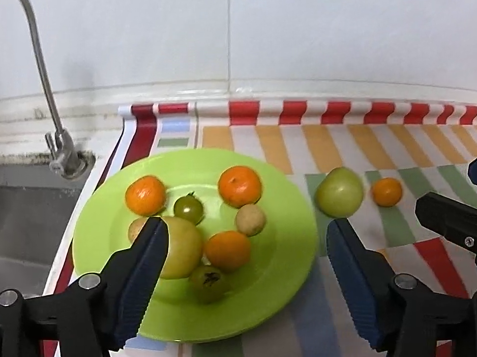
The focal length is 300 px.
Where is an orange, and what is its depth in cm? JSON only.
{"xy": [238, 184], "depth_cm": 27.8}
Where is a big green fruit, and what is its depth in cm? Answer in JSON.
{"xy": [339, 193], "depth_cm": 26.8}
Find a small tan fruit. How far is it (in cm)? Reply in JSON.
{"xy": [249, 220], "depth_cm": 25.4}
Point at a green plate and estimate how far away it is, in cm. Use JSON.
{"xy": [265, 284], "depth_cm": 21.5}
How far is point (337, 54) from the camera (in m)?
0.402
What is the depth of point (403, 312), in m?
0.062
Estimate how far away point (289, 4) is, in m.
0.357
